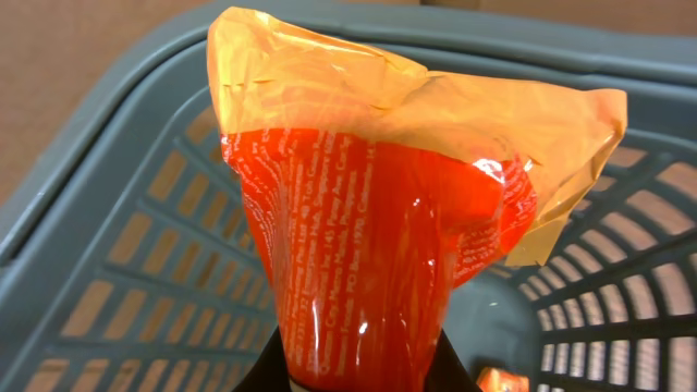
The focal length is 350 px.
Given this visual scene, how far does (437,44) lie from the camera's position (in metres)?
0.134

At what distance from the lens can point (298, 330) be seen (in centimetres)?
6.0

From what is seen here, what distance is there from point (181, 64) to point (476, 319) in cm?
30.8

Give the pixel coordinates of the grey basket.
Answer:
(109, 271)

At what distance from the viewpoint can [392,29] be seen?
13.6 cm

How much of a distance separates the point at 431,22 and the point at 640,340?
0.196 meters

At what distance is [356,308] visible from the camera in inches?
2.37

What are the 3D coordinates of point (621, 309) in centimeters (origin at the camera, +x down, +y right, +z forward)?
(6.5, 15.6, 20.2)

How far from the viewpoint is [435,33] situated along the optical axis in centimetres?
13.2

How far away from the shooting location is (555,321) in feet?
0.903

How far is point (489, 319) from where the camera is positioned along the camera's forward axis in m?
0.323

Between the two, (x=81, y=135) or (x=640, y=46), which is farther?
(x=81, y=135)

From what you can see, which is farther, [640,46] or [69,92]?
[69,92]

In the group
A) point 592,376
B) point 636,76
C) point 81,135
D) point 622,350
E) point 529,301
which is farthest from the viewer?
point 529,301

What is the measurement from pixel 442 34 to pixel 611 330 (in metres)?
0.202

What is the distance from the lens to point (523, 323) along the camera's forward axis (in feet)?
1.040

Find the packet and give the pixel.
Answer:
[403,240]

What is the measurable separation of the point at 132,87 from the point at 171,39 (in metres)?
0.029

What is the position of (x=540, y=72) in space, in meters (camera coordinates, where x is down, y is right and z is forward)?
(-0.045, 0.068, 0.126)
